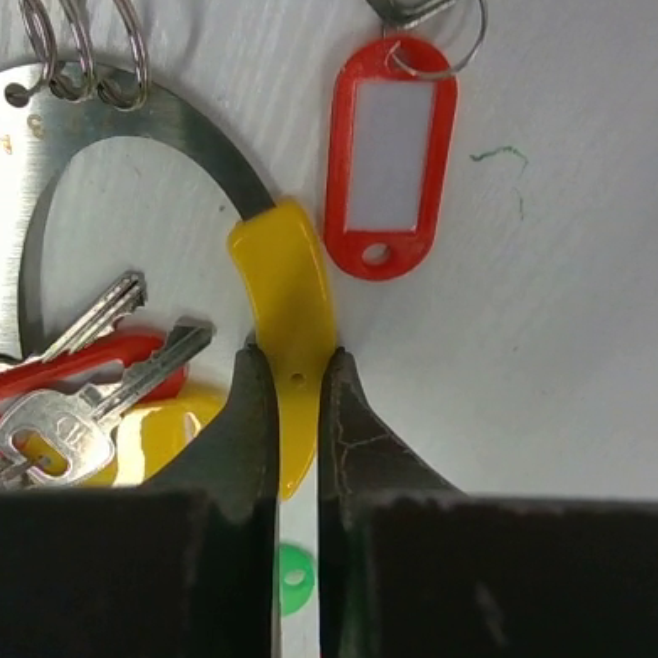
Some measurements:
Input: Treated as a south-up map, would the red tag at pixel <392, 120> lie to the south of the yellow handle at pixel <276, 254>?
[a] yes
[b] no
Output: a
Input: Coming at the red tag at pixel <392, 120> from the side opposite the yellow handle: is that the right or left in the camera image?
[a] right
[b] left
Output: a
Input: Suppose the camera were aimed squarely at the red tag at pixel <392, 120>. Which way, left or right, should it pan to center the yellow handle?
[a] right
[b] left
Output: b
